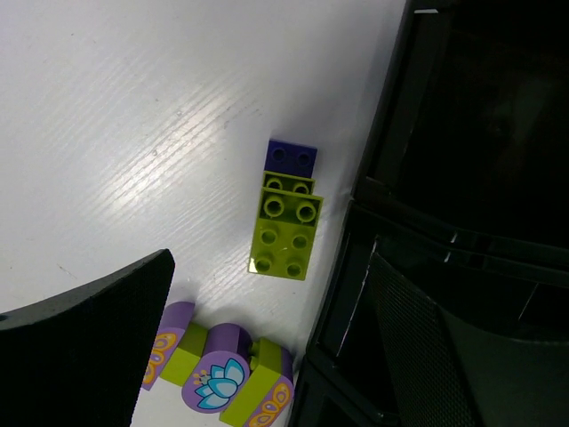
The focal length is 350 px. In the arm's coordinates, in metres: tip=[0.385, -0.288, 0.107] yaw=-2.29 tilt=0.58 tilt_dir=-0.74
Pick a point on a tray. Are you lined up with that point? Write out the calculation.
Tray: at (418, 231)
Where the gripper would land: (271, 236)
Gap right in the picture ≈ 0.075 m
Gap up in the picture ≈ 0.001 m
Picture right, in the arm's axes = (cos(yaw), sin(yaw)) = (cos(-2.29), sin(-2.29)) = (-0.659, -0.752)
Picture up, in the arm's axes = (-sin(yaw), cos(yaw)) = (0.752, -0.659)
Move = gap right × picture right + gap up × picture up = 0.075 × (-0.659, -0.752) + 0.001 × (0.752, -0.659) = (-0.049, -0.057) m
Target = tip + move = (0.385, -0.288) + (-0.049, -0.057) = (0.336, -0.345) m
Distance to move = √((-0.049)² + (-0.057)²) = 0.075 m
Lined up (within 0.02 m)? 0.075 ≥ 0.02, so no
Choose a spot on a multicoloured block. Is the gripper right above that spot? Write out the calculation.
Multicoloured block: at (227, 378)
Where the gripper would land: (271, 236)
Gap right in the picture ≈ -0.034 m
Gap up in the picture ≈ -0.128 m
Picture right, in the arm's axes = (cos(yaw), sin(yaw)) = (cos(-2.29), sin(-2.29)) = (-0.659, -0.752)
Picture up, in the arm's axes = (-sin(yaw), cos(yaw)) = (0.752, -0.659)
Move = gap right × picture right + gap up × picture up = -0.034 × (-0.659, -0.752) + (-0.128) × (0.752, -0.659) = (-0.074, 0.110) m
Target = tip + move = (0.385, -0.288) + (-0.074, 0.110) = (0.311, -0.178) m
Distance to move = √((-0.074)² + 0.110²) = 0.133 m
Lined up (within 0.02 m)? 0.133 ≥ 0.02, so no
